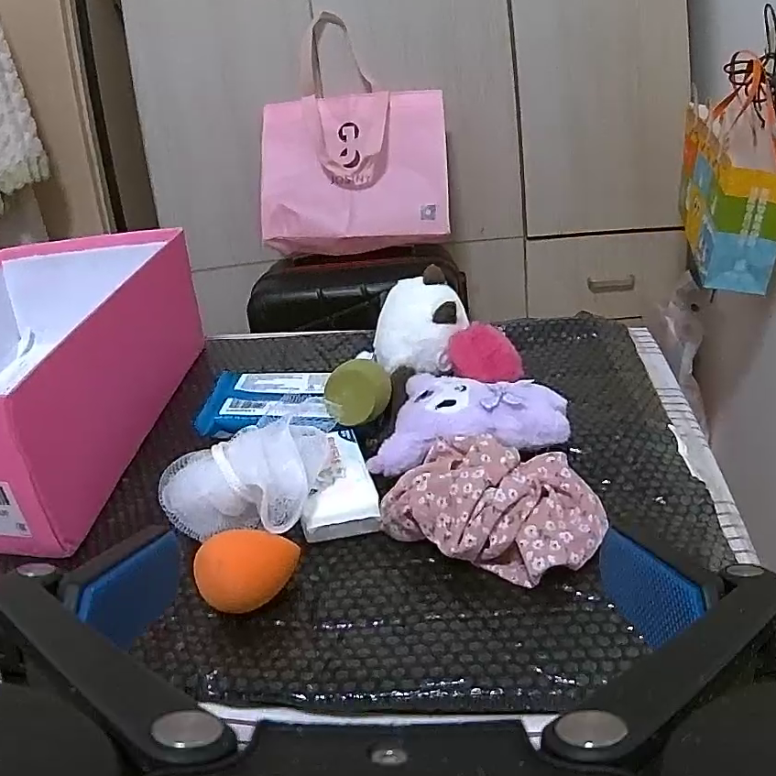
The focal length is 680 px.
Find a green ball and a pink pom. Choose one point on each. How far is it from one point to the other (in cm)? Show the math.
Green ball: pixel (359, 390), depth: about 41.3 cm
Pink pom: pixel (483, 354), depth: about 44.0 cm
Difference in the image plane: about 8.2 cm
Depth difference = 44.0 - 41.3 = 2.7 cm
Straight-line distance = sqrt(difference in the image plane^2 + depth difference^2) = sqrt(8.2^2 + 2.7^2) = 8.6 cm
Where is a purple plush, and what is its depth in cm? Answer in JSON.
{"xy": [472, 422], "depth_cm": 37.9}
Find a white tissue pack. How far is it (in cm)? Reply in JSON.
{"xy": [344, 500], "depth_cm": 35.4}
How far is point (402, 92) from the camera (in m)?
1.138
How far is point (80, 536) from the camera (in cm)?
36.3
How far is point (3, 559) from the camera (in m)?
0.352
